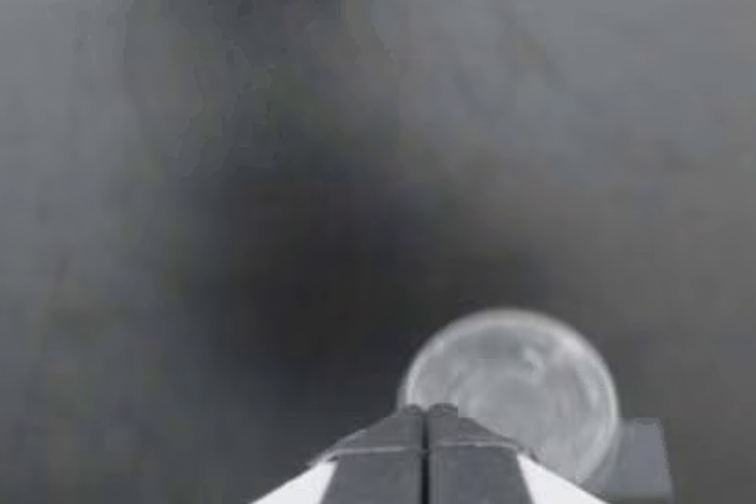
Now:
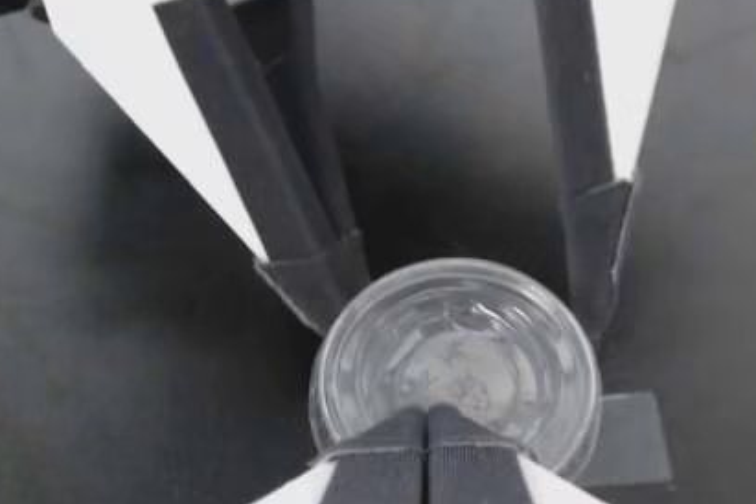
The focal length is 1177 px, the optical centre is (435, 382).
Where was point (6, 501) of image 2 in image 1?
[152, 496]
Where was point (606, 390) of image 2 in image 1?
[624, 416]
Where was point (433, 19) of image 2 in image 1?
[488, 120]
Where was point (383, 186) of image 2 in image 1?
[449, 255]
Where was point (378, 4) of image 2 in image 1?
[443, 107]
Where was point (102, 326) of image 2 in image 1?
[225, 361]
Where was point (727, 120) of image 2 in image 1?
[726, 208]
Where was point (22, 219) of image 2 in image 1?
[160, 274]
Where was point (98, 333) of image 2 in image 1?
[223, 366]
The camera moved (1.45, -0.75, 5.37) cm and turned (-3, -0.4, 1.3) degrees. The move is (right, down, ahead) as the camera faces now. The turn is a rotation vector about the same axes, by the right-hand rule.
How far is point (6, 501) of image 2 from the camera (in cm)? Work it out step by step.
Match in image 1: (152, 496)
Lens distortion: small
Without the rotation = (152, 496) rotated by (3, 0.4, -1.3) degrees = (164, 440)
Parallax in x = 164 - 6 = 158 px
Pixels from centre = 164 - 435 = -271 px
Depth = (focal length * move right - pixels from centre * move ahead) / parallax = (1177 * 1.45 - (-271) * 5.37) / 158 = (1706.65 - (-1455.27)) / 158 = 3161.92 / 158 = 20.0 cm
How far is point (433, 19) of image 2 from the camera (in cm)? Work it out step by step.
Match in image 1: (488, 120)
Lens distortion: small
Without the rotation = (488, 120) rotated by (3, 0.4, -1.3) degrees = (490, 53)
Parallax in x = 490 - 433 = 57 px
Pixels from centre = 490 - 435 = 55 px
Depth = (focal length * move right - pixels from centre * move ahead) / parallax = (1177 * 1.45 - 55 * 5.37) / 57 = (1706.65 - 295.35) / 57 = 1411.3 / 57 = 24.8 cm
